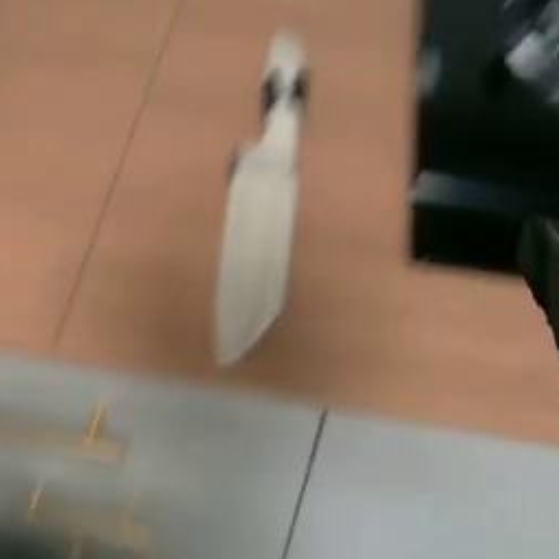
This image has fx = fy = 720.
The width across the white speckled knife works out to 0.040 metres.
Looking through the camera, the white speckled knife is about 0.414 metres away.
